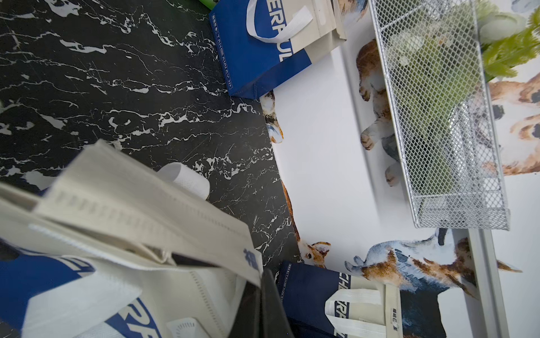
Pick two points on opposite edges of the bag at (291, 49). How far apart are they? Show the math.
Real size ≈ 27.0 cm
Edges: (217, 49), (332, 49)
Size in the image = 332 − 217 = 115 px
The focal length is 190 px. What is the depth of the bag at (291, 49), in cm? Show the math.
Depth = focal length × real size ÷ size in the image = 190 × 27.0 ÷ 115 = 44.6 cm
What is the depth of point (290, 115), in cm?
57.1
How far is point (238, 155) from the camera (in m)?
0.48
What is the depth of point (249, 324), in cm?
6.2
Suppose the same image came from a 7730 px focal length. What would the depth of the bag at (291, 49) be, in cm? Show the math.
Depth = focal length × real size ÷ size in the image = 7730 × 27.0 ÷ 115 = 1814.9 cm
